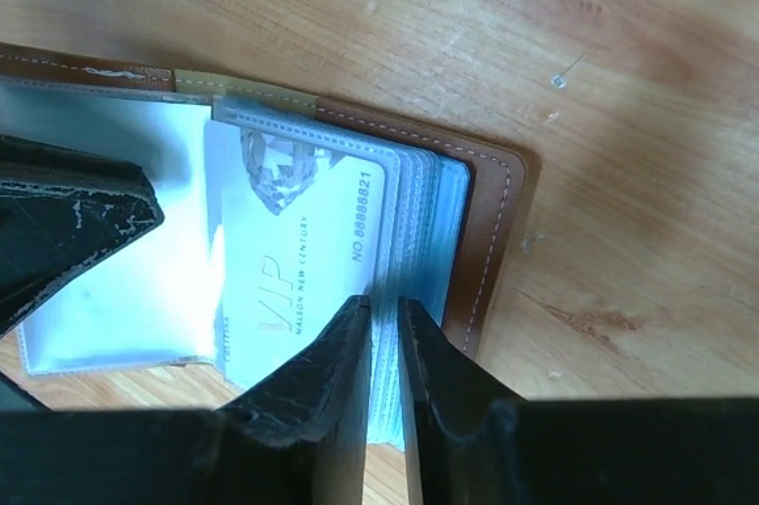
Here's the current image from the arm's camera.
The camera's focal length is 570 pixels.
Prompt: A speaker who always confuses left and right asks for 'the left one' of the pale printed credit card at (300,188) and the leather at (498,201) in this picture. Which do they actually want, the leather at (498,201) or the pale printed credit card at (300,188)?
Response: the leather

Prompt: Turning the picture 90 degrees clockwise into portrait, which half would hold the leather at (498,201), the bottom or top?
Response: bottom

